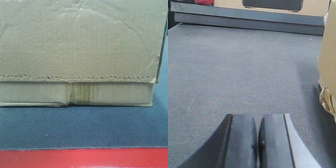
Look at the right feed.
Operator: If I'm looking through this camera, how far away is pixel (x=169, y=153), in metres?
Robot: 0.322 metres
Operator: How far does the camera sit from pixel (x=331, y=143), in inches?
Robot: 14.3 inches
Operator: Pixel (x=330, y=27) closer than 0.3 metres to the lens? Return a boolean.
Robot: false
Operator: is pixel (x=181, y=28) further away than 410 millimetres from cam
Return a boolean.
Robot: true
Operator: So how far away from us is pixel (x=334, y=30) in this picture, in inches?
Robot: 16.4 inches
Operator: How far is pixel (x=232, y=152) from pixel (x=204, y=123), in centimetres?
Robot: 31.4 centimetres
